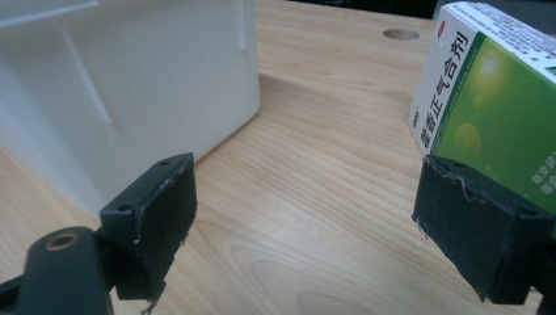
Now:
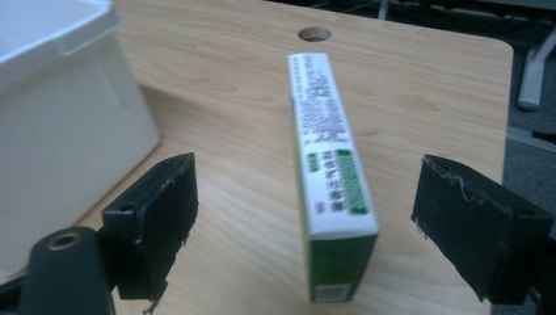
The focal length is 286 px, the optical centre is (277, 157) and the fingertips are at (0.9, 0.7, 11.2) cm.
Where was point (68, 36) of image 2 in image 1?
out of view
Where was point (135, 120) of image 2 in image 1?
[248, 77]
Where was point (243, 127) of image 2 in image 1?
[348, 105]
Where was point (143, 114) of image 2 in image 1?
[255, 74]
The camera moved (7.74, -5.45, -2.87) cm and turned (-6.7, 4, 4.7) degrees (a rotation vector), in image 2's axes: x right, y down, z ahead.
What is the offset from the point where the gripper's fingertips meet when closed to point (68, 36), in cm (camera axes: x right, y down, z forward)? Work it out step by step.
Same point in image 1: out of view, so can't triangulate
Depth by eye ≈ 17.0 cm
Right of the camera = (x - centre x) · depth / focal length = (68 - 277) · 17.0 / 286 = -12.4 cm
Down from the camera = (y - centre y) · depth / focal length = (36 - 157) · 17.0 / 286 = -7.2 cm
Offset = (right, down, depth) - fingertips = (-12.4, -7.2, 17.0) - (0.9, 0.7, 11.2) = (-13.3, -7.9, 5.8) cm
Between the fingers? no
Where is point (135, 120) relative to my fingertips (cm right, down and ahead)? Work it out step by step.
Same point in image 1: (248, 77)
Lens distortion: small
Without the rotation = (248, 77) rotated by (6.7, -4, -4.7) degrees = (218, 42)
Disparity in x = 218 - 135 = 83 px
Pixels from centre = 218 - 277 = -59 px
Depth = (focal length · move right - pixels from centre · move ahead) / disparity = (286 · 7.74 - (-59) · (-2.87)) / 83 = (2213.64 - 169.33) / 83 = 2044.31 / 83 = 24.6 cm
Right of the camera = (x - centre x) · depth / focal length = (135 - 277) · 24.6 / 286 = -12.2 cm
Down from the camera = (y - centre y) · depth / focal length = (120 - 157) · 24.6 / 286 = -3.2 cm
Offset = (right, down, depth) - fingertips = (-12.2, -3.2, 24.6) - (0.9, 0.7, 11.2) = (-13.1, -3.9, 13.4) cm
Between the fingers? no
